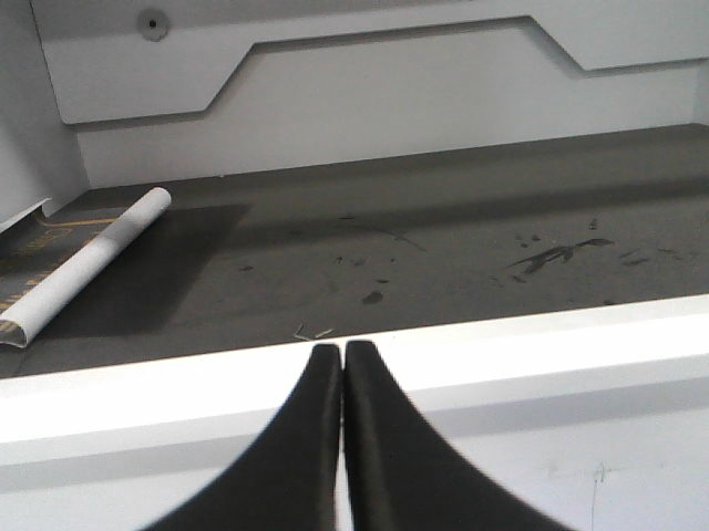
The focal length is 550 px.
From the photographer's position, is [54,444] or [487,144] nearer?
[54,444]

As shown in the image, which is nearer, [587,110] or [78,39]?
[78,39]

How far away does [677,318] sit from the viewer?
38.0 centimetres

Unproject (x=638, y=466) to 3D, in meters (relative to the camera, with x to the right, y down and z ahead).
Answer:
(0.212, 0.163, 0.394)

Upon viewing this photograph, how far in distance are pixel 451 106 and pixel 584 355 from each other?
2.579 feet

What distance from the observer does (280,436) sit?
79 mm

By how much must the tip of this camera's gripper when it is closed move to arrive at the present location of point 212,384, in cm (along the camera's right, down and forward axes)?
(-8.6, 6.5, 23.9)

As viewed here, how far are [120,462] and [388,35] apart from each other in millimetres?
861

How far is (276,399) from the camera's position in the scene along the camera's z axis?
0.346 metres

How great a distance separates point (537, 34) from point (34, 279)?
3.027ft

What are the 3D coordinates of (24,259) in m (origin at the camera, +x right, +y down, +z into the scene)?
(-0.395, 0.024, 0.685)

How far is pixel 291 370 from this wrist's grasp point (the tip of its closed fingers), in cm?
25.3

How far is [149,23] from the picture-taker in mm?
954

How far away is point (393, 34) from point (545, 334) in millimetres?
772

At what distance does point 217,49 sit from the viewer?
97.9 cm

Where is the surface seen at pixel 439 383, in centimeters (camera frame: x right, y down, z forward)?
(6.2, 9.1, 34.8)

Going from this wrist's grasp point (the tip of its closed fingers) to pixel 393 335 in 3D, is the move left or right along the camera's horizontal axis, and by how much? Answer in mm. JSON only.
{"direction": "right", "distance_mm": 37}

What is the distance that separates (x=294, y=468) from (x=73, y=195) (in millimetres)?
1060

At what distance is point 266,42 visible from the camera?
994 millimetres

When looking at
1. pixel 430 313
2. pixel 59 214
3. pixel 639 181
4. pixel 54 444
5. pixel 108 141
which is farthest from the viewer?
pixel 108 141

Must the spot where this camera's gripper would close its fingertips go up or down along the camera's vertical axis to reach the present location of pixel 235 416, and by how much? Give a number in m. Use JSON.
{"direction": "down", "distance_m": 0.081}

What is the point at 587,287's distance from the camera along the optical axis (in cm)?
47.8

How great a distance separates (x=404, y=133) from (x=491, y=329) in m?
0.746

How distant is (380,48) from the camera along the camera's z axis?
3.326 ft

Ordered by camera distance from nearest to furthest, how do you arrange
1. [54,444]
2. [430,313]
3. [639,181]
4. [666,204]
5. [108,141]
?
[54,444] → [430,313] → [666,204] → [639,181] → [108,141]

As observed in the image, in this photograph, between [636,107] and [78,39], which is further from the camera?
[636,107]

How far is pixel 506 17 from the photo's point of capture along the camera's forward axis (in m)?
0.998
